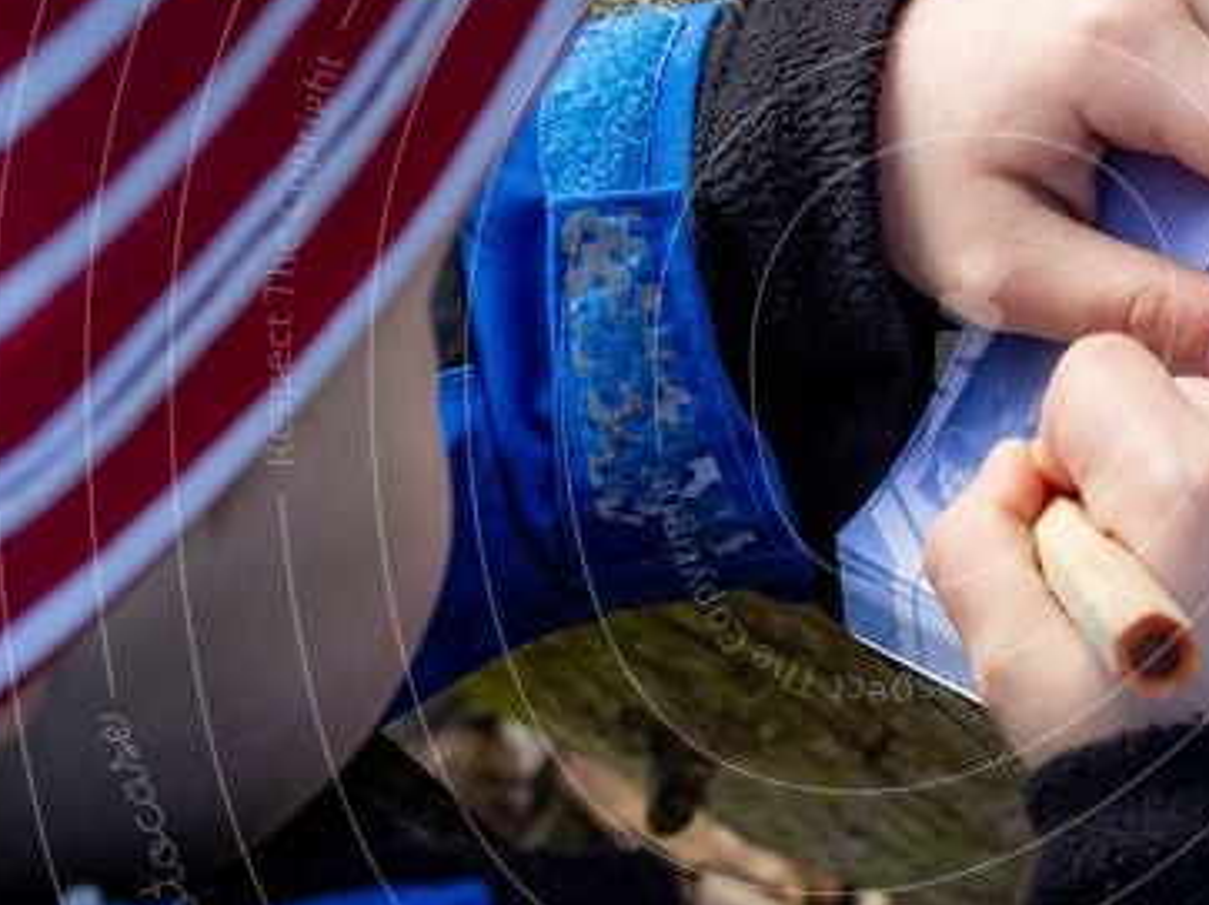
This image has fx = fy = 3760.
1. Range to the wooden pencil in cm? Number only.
54.5
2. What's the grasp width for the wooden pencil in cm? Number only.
1.3
